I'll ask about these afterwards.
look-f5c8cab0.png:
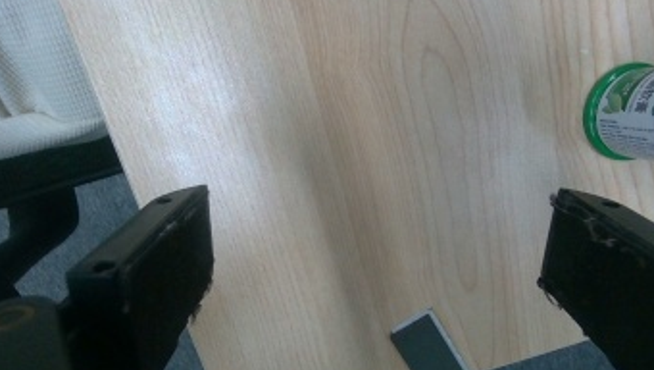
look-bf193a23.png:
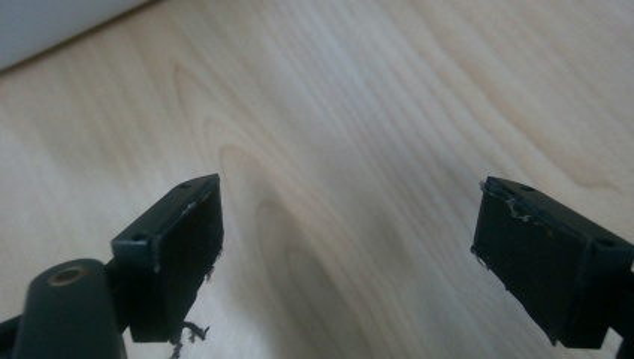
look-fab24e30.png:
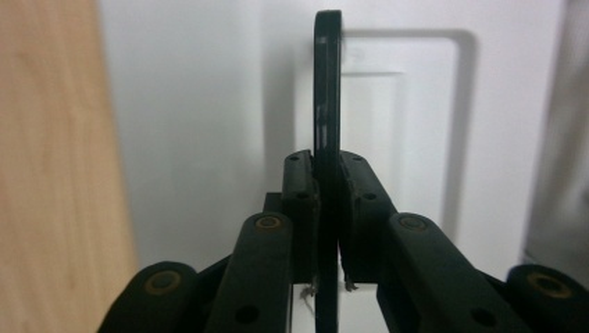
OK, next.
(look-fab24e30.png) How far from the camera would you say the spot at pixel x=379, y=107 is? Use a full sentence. The estimated depth of the spot at pixel x=379, y=107 from the camera is 26 cm.
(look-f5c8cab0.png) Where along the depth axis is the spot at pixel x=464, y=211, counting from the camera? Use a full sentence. The spot at pixel x=464, y=211 is at a depth of 17 cm.
